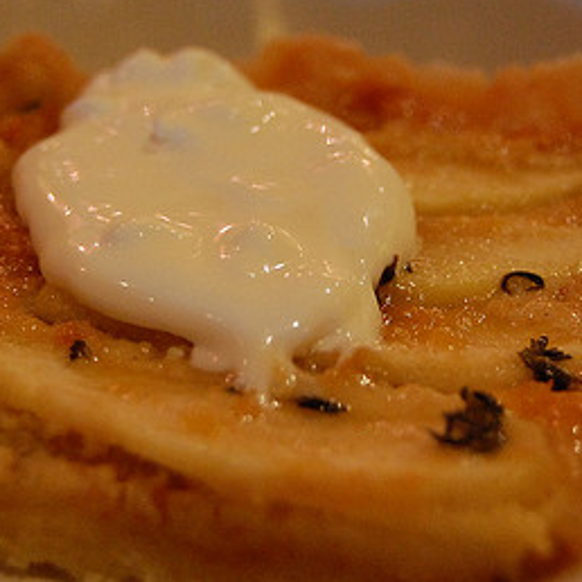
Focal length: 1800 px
depth at the golden pastry crust at (165, 443) ... 0.180m
